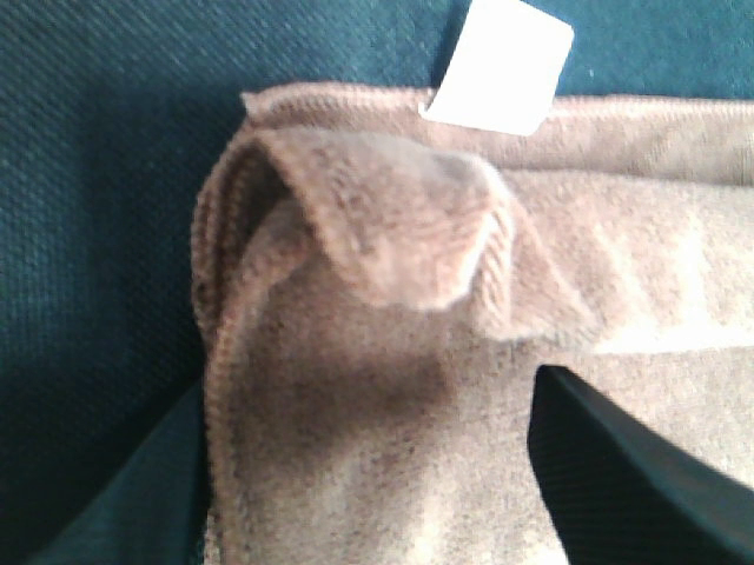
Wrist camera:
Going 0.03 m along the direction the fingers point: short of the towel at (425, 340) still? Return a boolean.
False
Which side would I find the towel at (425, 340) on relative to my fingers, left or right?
Right
